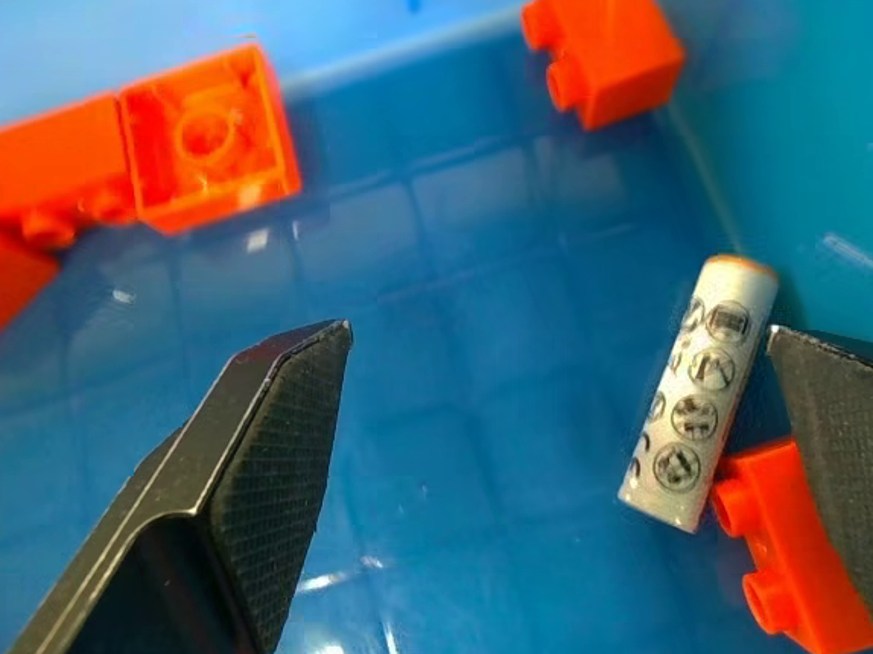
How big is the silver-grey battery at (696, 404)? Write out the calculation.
True size ~ 5.3 cm
Opposite edges: (654, 518), (750, 260)
Size in the image = sqrt((750 - 654)**2 + (518 - 260)**2) = 275 px
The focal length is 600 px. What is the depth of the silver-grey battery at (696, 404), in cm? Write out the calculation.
Distance = focal length * true size / size in the image = 600 * 5.3 / 275 = 11.6 cm
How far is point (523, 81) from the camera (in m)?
0.149
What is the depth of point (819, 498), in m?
0.087
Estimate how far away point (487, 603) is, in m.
0.125
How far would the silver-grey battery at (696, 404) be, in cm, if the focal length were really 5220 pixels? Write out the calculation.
Distance = focal length * true size / size in the image = 5220 * 5.3 / 275 = 100.6 cm
